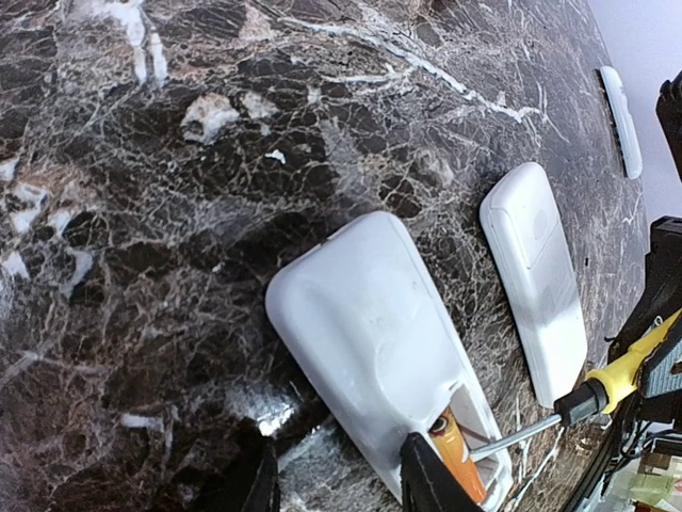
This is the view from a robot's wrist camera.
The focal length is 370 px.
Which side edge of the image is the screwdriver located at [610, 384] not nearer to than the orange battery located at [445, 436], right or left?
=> Left.
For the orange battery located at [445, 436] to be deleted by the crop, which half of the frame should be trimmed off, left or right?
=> Right.
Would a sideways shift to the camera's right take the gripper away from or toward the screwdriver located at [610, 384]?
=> Toward.
